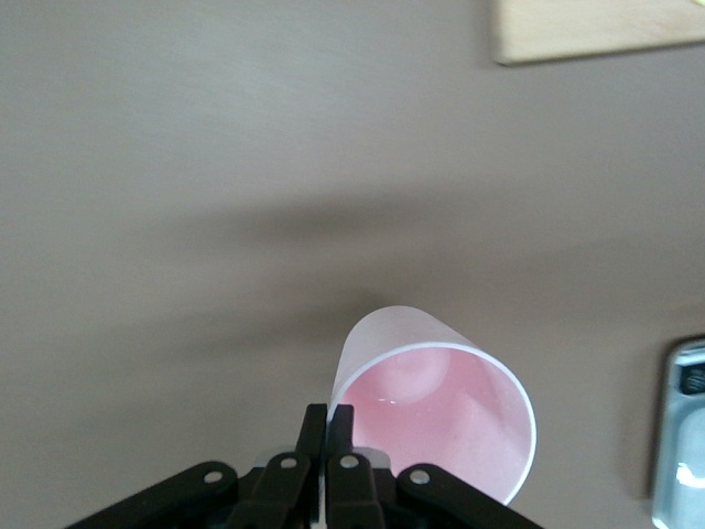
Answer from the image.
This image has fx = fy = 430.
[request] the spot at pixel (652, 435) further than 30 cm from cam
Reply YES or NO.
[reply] YES
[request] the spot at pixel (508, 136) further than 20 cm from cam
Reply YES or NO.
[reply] YES
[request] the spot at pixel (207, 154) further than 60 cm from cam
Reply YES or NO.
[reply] NO
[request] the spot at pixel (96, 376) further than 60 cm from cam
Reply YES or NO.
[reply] NO
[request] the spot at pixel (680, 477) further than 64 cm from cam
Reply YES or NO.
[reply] NO
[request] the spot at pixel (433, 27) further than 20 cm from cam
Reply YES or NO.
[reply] YES
